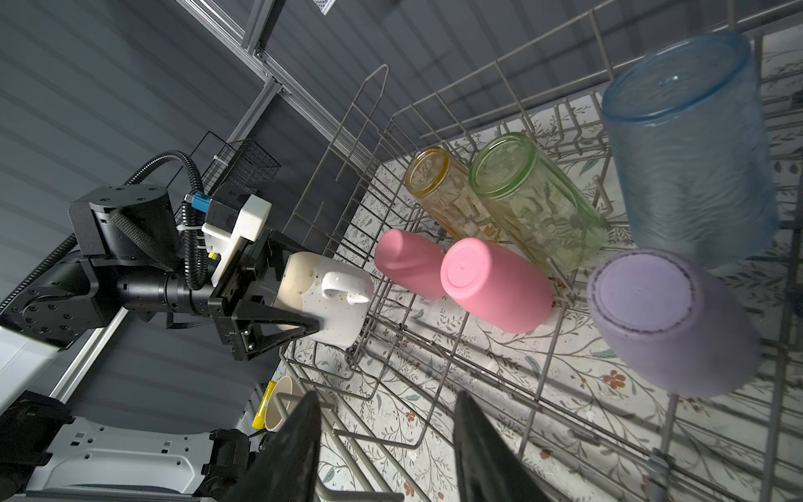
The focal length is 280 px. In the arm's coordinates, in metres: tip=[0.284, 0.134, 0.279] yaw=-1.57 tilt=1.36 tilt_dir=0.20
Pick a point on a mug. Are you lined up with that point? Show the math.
Mug: at (324, 288)
Spot straight below the gripper: (605, 493)
Offset right in the picture ≈ -0.128 m
Offset up in the picture ≈ 0.144 m
Picture right, in the arm's axes = (cos(yaw), sin(yaw)) = (cos(-1.57), sin(-1.57)) = (0.001, -1.000)
Picture up, in the arm's axes = (-sin(yaw), cos(yaw)) = (1.000, 0.001)
Move = offset right * picture right + offset up * picture up = -0.128 * (0.001, -1.000) + 0.144 * (1.000, 0.001) = (0.144, 0.128) m
New position = tip + move = (0.284, 0.134) + (0.144, 0.128) = (0.428, 0.262) m
Length of the move = sqrt(0.144^2 + 0.128^2) = 0.193 m
Lined up (within 0.02 m)? 0.193 >= 0.02, so no
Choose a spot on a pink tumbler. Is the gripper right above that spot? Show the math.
Pink tumbler: at (492, 281)
Spot straight below the gripper: (605, 493)
Offset right in the picture ≈ 0.008 m, ignoring height (the point only appears left of the landing spot because of the viewpoint)
Offset up in the picture ≈ 0.125 m
Picture right, in the arm's axes = (cos(yaw), sin(yaw)) = (cos(-1.57), sin(-1.57)) = (0.001, -1.000)
Picture up, in the arm's axes = (-sin(yaw), cos(yaw)) = (1.000, 0.001)
Move = offset right * picture right + offset up * picture up = 0.008 * (0.001, -1.000) + 0.125 * (1.000, 0.001) = (0.125, -0.008) m
New position = tip + move = (0.284, 0.134) + (0.125, -0.008) = (0.409, 0.126) m
Length of the move = sqrt(0.125^2 + (-0.008)^2) = 0.125 m
Lined up (within 0.02 m)? 0.125 >= 0.02, so no
